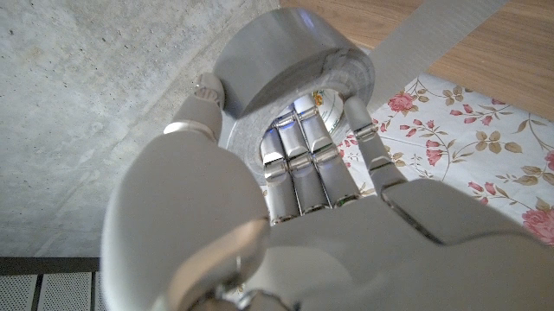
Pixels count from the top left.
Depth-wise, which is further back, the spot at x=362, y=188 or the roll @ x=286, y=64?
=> The spot at x=362, y=188 is further away.
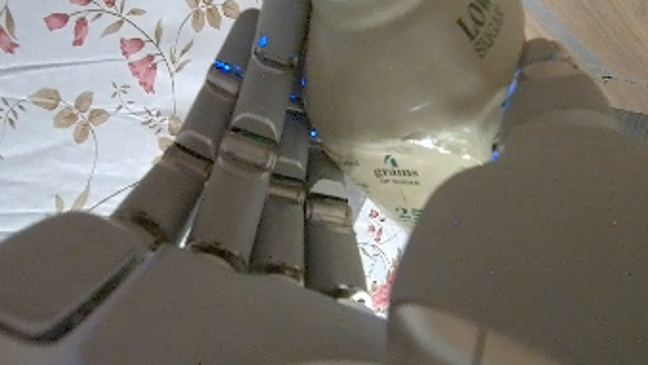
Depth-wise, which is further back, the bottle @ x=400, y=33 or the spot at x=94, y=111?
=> The spot at x=94, y=111 is further away.
